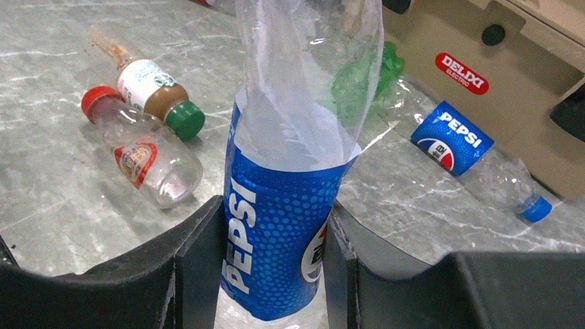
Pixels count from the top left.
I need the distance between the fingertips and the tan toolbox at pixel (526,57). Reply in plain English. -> The gap between the jaw tips and the tan toolbox at pixel (526,57) is about 0.392m.
